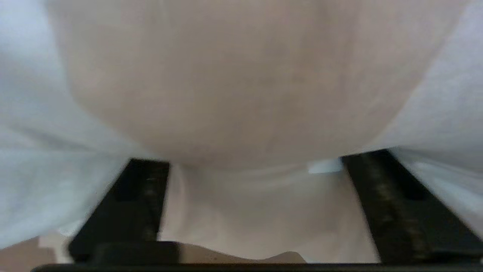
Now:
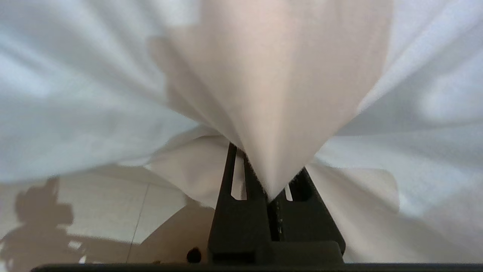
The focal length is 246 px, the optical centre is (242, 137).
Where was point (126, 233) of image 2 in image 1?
out of view
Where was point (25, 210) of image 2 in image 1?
out of view
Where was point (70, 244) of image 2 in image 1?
out of view
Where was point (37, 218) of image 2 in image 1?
out of view
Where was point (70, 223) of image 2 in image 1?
out of view
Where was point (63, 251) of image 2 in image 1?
out of view
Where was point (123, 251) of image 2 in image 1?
out of view
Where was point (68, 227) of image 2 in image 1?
out of view
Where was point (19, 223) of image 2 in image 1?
out of view
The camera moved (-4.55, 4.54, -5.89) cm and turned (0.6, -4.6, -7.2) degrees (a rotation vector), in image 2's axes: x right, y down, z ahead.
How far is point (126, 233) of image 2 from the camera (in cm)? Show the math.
In image 1: out of view, so can't triangulate
Depth by eye ≈ 59.6 cm
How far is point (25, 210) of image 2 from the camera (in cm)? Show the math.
In image 1: out of view, so can't triangulate
Depth by eye ≈ 63.4 cm
